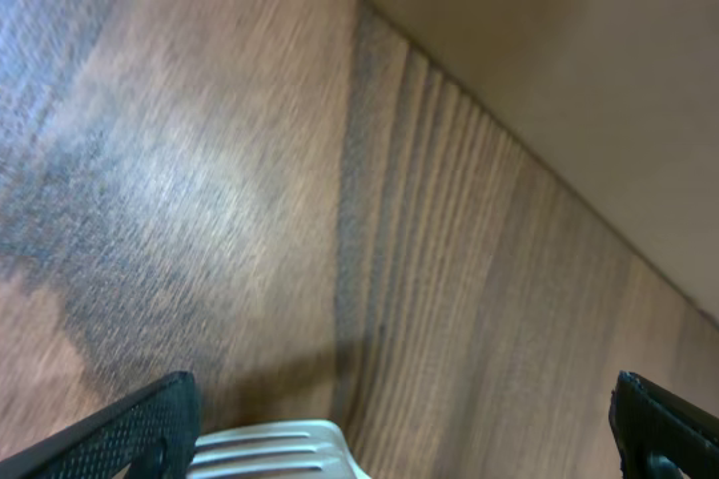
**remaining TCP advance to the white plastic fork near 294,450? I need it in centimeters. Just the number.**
1.6

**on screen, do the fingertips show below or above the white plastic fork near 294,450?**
above

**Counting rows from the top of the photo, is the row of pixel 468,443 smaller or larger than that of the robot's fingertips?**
larger

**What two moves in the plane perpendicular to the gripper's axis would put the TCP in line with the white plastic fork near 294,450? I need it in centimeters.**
left by 3.3, down by 4.0

